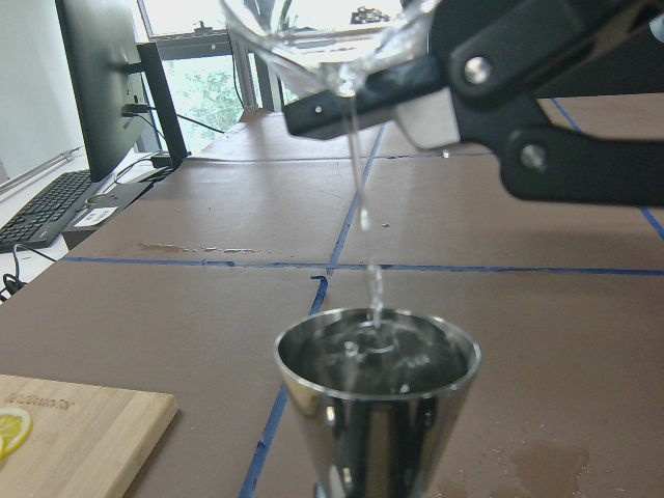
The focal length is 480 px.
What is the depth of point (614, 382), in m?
0.396
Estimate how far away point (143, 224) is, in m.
0.768
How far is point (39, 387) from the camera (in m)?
0.433
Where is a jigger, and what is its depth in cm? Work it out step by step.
Pixel: (377, 441)
Endpoints: (293, 403), (462, 403)
Span in pixels = 462 − 293 = 169 px
Actual span ≈ 3.7 cm
Depth = focal length × actual span / span in pixels = 480 × 3.7 / 169 = 10.5 cm
